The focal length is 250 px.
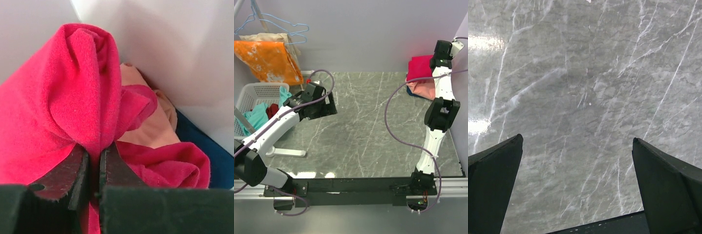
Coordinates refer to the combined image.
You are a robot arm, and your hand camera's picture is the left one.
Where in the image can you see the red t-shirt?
[24, 118]

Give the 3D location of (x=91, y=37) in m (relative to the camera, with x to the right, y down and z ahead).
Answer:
(-0.014, -0.042, 0.131)

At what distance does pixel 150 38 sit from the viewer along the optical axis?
0.201m

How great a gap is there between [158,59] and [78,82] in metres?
0.112

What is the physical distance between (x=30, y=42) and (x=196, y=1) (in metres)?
0.188

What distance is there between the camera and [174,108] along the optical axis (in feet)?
0.991

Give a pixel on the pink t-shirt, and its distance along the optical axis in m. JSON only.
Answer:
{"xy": [153, 124], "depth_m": 0.271}

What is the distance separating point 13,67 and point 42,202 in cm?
25.2

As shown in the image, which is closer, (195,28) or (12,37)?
(195,28)

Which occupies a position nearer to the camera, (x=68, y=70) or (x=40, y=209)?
(x=40, y=209)

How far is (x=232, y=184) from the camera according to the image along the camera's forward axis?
0.304 metres

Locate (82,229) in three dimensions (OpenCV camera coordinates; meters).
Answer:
(-0.011, 0.035, 0.080)

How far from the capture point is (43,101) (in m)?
0.134

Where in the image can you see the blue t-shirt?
[210, 156]

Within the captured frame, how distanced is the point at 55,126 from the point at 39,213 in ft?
0.322

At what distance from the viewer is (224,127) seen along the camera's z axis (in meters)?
0.244

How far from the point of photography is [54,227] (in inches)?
2.02

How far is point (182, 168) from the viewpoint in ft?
0.541

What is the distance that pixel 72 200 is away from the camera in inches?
2.49
